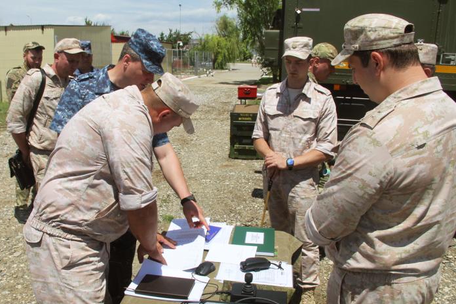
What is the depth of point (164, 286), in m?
1.903
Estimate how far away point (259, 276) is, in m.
2.010
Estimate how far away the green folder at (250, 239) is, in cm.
242.4
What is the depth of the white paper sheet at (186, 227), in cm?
260.0
